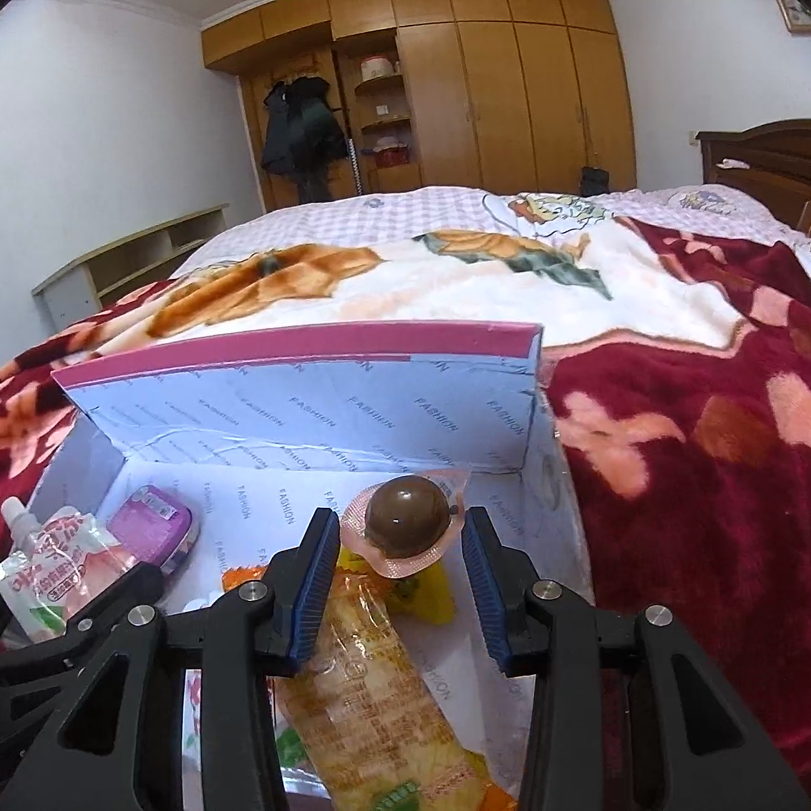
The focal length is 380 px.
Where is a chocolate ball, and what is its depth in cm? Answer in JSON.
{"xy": [407, 516], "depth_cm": 11.2}
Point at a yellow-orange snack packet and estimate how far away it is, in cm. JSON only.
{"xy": [383, 747], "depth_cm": 7.0}
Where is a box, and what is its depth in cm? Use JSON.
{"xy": [269, 426], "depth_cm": 17.7}
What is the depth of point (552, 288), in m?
0.396
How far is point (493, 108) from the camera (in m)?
1.925
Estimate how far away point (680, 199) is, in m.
0.874
